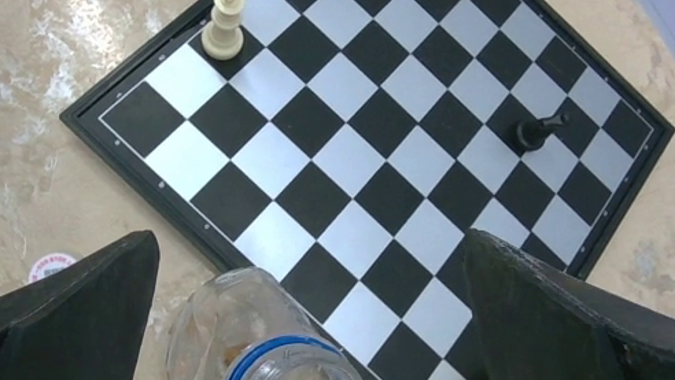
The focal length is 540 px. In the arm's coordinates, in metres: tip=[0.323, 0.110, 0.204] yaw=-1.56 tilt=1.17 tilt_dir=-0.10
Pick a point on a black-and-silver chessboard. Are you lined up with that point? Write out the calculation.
Black-and-silver chessboard: pixel (332, 159)
Spot straight below the gripper: (230, 291)
Offset right in the picture ~ 0.057 m
Offset up in the picture ~ 0.080 m
Picture right, in the arm's axes = (cos(yaw), sin(yaw)) = (cos(-1.56), sin(-1.56)) = (0.011, -1.000)
Picture up, in the arm's axes = (-sin(yaw), cos(yaw)) = (1.000, 0.011)
Move = offset right * picture right + offset up * picture up = 0.057 * (0.011, -1.000) + 0.080 * (1.000, 0.011) = (0.081, -0.056) m
Goal = tip + move = (0.323, 0.110) + (0.081, -0.056) = (0.404, 0.054) m
Distance to move = sqrt(0.081**2 + (-0.056)**2) = 0.098 m
Lined up (within 0.02 m)? 0.098 >= 0.02, so no
